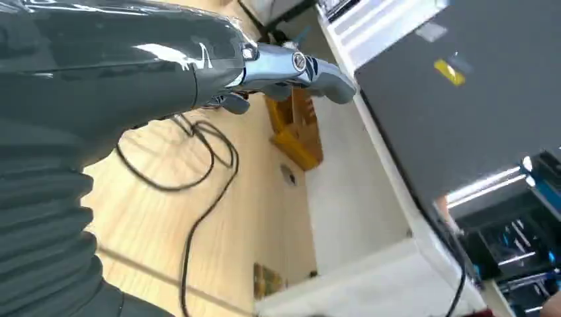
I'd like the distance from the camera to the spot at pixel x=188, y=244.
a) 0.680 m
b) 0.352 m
b) 0.352 m
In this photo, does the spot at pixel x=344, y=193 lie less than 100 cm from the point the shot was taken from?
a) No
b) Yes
b) Yes
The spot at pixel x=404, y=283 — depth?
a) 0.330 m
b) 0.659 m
a) 0.330 m
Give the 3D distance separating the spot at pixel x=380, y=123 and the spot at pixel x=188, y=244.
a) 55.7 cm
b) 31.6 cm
b) 31.6 cm
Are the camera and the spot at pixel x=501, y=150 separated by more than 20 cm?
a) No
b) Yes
b) Yes
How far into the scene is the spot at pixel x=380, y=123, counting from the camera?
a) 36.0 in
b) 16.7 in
b) 16.7 in
